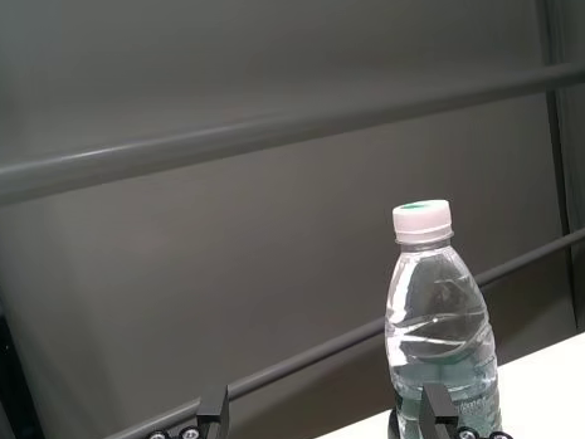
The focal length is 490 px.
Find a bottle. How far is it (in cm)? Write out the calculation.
Position in the image: (438, 333)
Edge pixels: (387, 356), (493, 340)
Span in pixels = √((493 - 387)² + (356 - 340)²) = 107 px
Physical span ≈ 5.8 cm
Distance = focal length · physical span / span in pixels = 490 · 5.8 / 107 = 26.6 cm
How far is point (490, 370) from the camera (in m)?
0.27
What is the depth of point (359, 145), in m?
0.95
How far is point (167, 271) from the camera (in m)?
0.80
